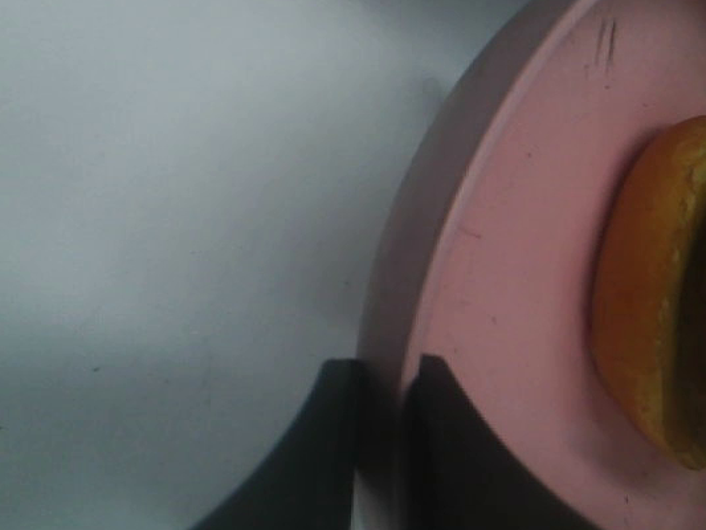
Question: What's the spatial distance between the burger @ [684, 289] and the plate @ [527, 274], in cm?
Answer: 3.6cm

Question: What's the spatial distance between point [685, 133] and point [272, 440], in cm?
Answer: 20.3cm

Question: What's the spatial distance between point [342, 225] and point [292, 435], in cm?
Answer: 19.4cm

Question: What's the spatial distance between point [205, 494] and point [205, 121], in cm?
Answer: 14.8cm

